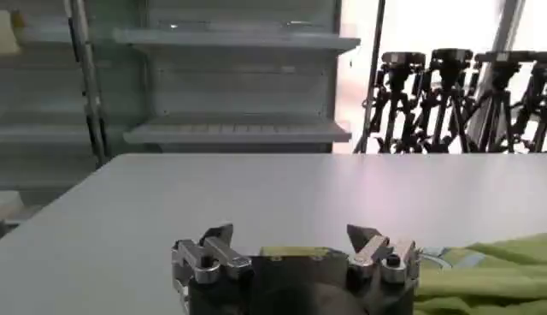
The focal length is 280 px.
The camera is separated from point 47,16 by 4.1 ft.
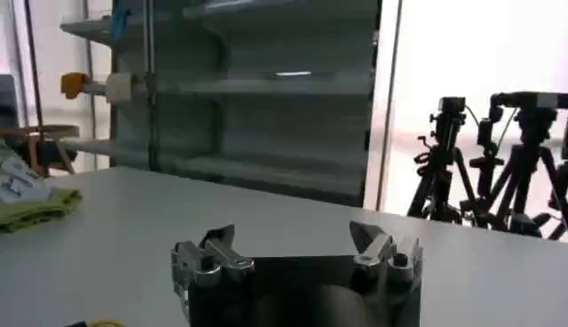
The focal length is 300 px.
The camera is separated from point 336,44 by 4.6 ft.
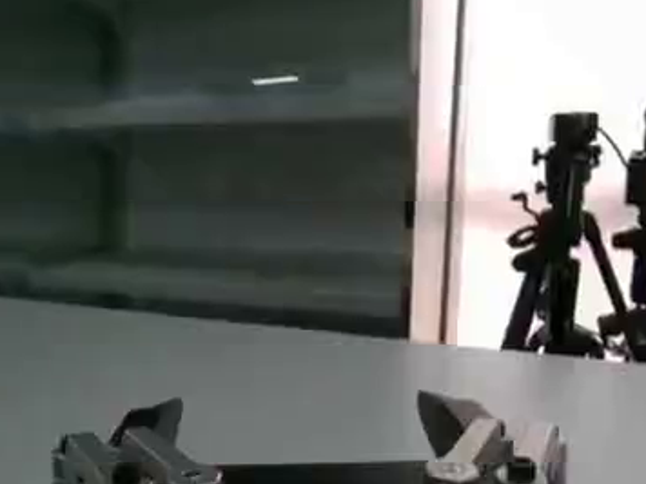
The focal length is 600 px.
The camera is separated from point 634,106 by 4.7 ft.
